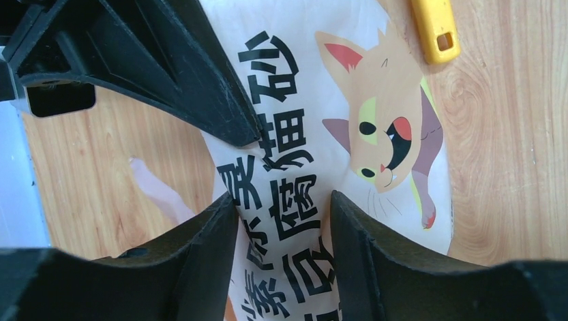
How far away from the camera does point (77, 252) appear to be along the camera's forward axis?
41.2cm

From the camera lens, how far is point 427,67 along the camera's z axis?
0.825ft

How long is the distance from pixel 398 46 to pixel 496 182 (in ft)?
0.541

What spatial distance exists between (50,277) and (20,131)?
545 mm

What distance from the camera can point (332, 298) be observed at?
131 mm

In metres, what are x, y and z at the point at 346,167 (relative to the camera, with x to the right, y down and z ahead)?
(0.031, 0.003, 0.144)

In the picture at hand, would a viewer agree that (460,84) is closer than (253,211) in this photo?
No

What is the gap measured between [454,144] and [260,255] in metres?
0.208

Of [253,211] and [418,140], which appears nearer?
[253,211]

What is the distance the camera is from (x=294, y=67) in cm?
12.6

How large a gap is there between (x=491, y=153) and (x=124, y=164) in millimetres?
393

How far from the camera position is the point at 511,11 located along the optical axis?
9.02 inches

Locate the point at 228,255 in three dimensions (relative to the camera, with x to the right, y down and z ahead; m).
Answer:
(-0.021, 0.037, 0.113)

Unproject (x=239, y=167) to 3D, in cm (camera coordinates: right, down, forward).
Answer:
(-1.8, 0.3, 12.3)

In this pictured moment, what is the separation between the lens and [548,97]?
22.7 cm

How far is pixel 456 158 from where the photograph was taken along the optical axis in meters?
0.252

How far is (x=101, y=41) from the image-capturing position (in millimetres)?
122

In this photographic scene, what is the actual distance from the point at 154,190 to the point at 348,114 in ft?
0.955

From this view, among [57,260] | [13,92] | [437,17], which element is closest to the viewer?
[57,260]

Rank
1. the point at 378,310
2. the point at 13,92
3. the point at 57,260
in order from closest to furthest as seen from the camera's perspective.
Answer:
the point at 57,260 < the point at 378,310 < the point at 13,92

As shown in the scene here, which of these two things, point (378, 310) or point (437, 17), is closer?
point (378, 310)

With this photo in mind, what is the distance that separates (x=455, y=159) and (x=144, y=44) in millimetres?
250

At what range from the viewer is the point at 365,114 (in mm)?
156
